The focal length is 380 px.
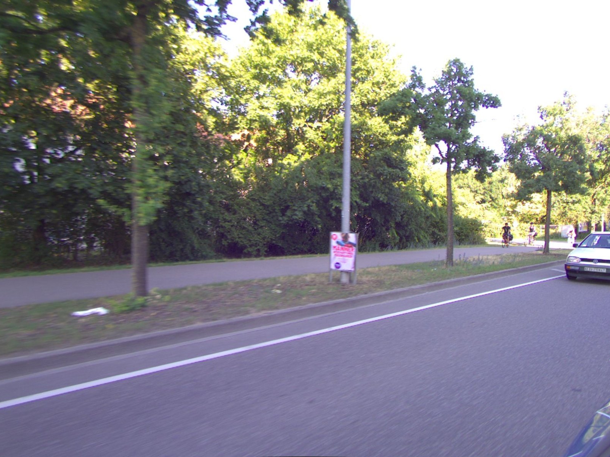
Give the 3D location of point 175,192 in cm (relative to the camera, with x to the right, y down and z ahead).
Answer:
(-404, -106, 1175)

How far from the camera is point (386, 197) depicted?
1720cm

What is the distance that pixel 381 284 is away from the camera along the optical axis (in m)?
8.52

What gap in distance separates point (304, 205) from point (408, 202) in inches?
378

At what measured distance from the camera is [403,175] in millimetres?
18880

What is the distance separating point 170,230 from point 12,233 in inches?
233

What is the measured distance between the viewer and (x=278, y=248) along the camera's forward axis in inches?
844

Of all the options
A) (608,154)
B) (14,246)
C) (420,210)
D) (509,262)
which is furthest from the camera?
(608,154)

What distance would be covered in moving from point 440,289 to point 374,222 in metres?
14.1

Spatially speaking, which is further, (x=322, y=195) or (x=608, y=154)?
(x=608, y=154)

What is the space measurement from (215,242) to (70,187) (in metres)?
9.54

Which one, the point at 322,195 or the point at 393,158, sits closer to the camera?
the point at 322,195

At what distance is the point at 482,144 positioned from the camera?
12.9 m

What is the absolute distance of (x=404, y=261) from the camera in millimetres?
13300

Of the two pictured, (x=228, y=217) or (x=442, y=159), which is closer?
(x=442, y=159)

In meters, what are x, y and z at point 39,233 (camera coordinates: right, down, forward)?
(-10.03, 0.17, 14.28)

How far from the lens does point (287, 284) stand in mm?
8424

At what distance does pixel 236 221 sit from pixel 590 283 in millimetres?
12851

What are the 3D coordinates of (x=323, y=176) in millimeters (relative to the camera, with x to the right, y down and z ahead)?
(758, -2077, 15817)

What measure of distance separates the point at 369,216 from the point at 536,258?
10329 mm

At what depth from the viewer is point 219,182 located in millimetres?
16232

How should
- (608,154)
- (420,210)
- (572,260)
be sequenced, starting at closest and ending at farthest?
(572,260), (420,210), (608,154)

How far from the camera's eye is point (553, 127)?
747 inches
